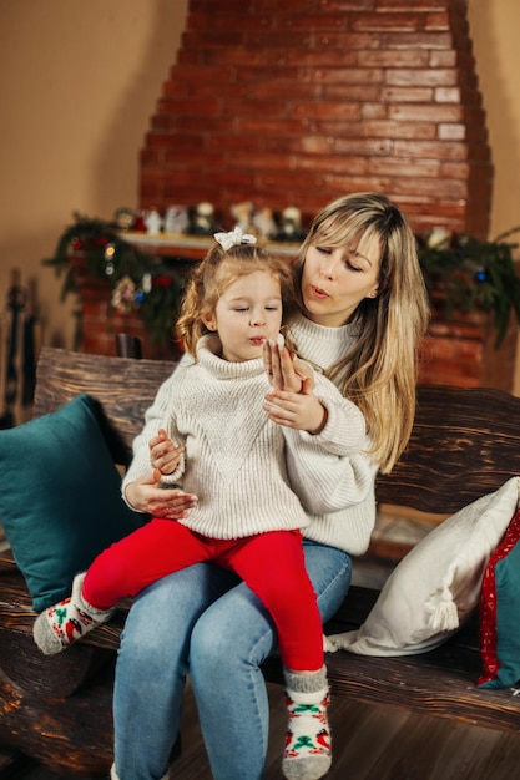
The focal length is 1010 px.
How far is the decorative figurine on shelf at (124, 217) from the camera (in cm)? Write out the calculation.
Opposite edges: (124, 207), (124, 230)
Physical span ~ 9.8 cm
Span in the image = 230 - 207 = 23 px
Distance = focal length * physical span / span in the image = 1010 * 9.8 / 23 = 430.3 cm
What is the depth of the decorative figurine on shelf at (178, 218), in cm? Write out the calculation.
Opposite edges: (176, 205), (176, 234)
Physical span ~ 12.3 cm
Span in the image = 234 - 205 = 29 px
Distance = focal length * physical span / span in the image = 1010 * 12.3 / 29 = 428.4 cm
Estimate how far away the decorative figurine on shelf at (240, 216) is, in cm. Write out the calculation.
Opposite edges: (246, 201), (246, 232)
Physical span ~ 12.8 cm
Span in the image = 232 - 201 = 31 px
Distance = focal length * physical span / span in the image = 1010 * 12.8 / 31 = 417.0 cm
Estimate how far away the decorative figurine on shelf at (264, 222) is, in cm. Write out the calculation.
Opposite edges: (264, 207), (264, 240)
Physical span ~ 13.7 cm
Span in the image = 240 - 207 = 33 px
Distance = focal length * physical span / span in the image = 1010 * 13.7 / 33 = 419.3 cm
